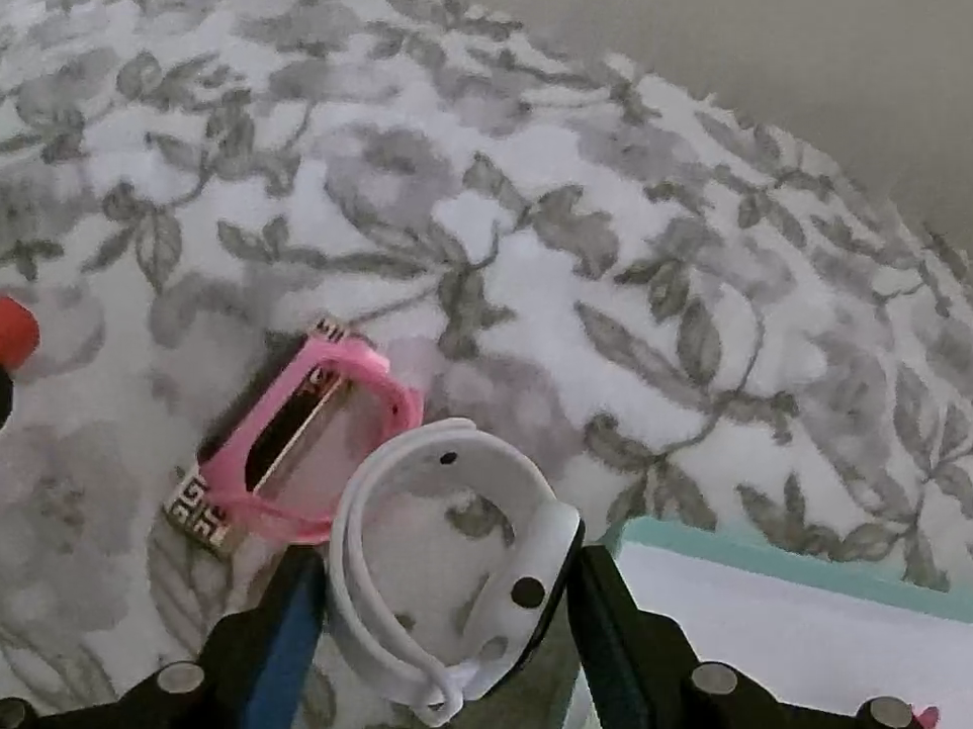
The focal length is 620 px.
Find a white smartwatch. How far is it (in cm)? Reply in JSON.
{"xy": [441, 457], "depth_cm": 13.6}
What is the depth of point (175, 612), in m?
0.16
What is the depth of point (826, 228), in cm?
28.8
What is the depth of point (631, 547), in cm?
16.5
